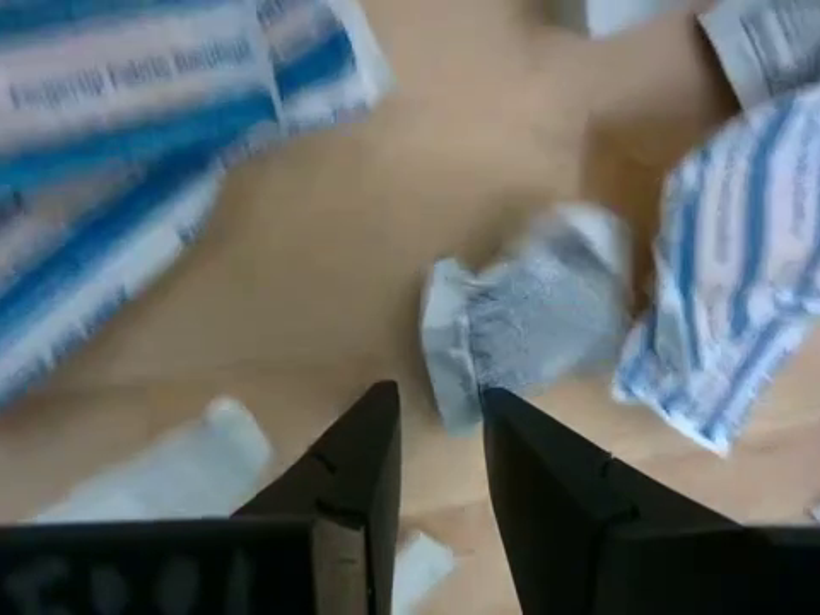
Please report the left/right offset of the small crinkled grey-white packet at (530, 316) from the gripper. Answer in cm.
right: 1.6 centimeters
